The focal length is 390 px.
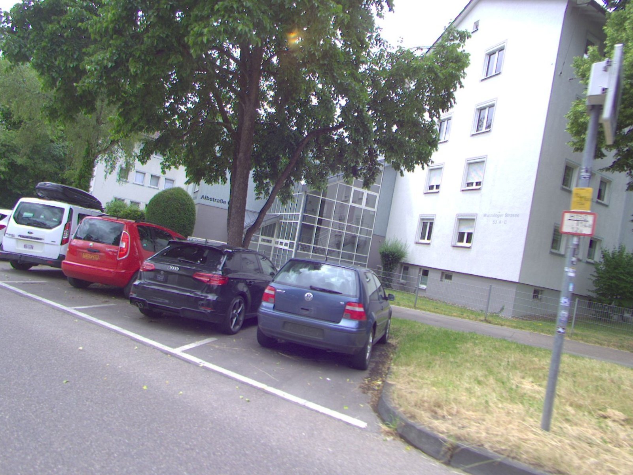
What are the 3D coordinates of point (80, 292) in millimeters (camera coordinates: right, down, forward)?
(-4916, 1103, 8206)

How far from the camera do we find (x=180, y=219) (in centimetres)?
2253

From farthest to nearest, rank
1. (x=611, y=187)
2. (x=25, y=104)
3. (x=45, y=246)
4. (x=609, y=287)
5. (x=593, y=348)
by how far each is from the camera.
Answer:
(x=25, y=104), (x=611, y=187), (x=609, y=287), (x=593, y=348), (x=45, y=246)

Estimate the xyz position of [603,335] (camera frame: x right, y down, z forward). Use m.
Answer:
(9.63, 3.15, 12.82)

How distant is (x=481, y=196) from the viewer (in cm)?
1769

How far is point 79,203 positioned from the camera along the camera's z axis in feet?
33.8

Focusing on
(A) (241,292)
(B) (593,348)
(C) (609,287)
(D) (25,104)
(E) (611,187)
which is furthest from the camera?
(D) (25,104)

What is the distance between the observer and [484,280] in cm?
1677

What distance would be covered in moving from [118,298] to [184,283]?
3191 mm

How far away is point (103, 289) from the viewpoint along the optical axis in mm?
9179

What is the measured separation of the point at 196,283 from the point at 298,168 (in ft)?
30.5

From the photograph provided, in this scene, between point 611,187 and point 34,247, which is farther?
point 611,187

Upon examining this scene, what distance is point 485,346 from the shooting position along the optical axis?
8164 millimetres

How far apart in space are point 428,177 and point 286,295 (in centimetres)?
1772

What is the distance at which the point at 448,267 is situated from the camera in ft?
61.5

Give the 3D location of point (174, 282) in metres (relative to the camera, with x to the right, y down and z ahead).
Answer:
(-2.20, 0.68, 6.10)

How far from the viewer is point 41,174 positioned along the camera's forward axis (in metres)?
39.3

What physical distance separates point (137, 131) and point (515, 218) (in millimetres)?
14524

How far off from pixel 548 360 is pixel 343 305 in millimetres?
4944

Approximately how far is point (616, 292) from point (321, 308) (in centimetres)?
1566

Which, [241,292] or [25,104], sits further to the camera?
[25,104]

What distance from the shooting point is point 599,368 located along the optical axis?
729 centimetres

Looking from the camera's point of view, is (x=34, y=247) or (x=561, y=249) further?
(x=561, y=249)
